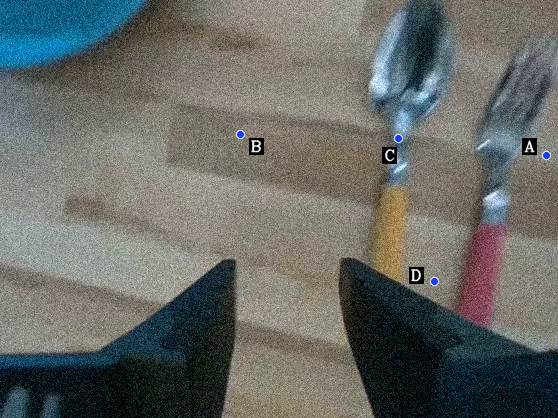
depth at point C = 22.3cm
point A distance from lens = 22.1cm
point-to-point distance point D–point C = 8.7cm
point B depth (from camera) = 22.8cm
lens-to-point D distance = 23.0cm
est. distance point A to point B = 17.6cm
